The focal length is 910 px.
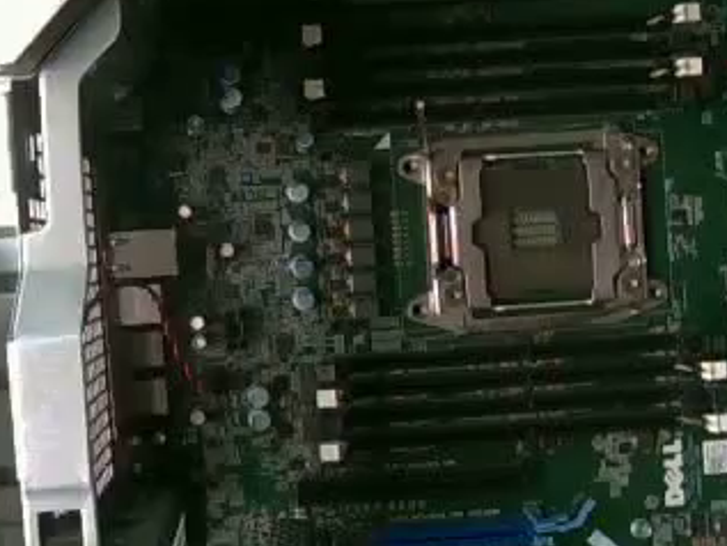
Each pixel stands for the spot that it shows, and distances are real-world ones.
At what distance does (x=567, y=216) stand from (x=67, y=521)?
0.756 ft

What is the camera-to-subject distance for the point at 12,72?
207 millimetres

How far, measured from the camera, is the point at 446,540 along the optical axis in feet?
1.17

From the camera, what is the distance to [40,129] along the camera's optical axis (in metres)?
0.21

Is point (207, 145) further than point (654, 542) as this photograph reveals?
No

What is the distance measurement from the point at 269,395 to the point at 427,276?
7.7cm

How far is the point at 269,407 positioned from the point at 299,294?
4.6 centimetres

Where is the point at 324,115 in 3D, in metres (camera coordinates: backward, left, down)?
(-0.349, 0.016, -0.061)

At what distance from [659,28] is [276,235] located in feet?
0.55

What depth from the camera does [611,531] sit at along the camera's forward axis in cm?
36.9

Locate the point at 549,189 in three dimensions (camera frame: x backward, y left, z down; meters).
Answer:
(-0.360, -0.072, -0.033)

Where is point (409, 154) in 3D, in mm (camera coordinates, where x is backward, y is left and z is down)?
(-356, -17, -46)

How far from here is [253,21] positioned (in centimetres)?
34.8

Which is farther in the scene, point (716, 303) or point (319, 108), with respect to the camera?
point (716, 303)

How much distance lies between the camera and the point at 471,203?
35.4 cm

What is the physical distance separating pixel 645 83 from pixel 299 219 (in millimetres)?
145

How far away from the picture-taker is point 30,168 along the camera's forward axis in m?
0.21

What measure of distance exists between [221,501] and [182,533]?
2.2 centimetres

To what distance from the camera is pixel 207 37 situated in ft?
1.14

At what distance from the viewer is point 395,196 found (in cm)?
35.6
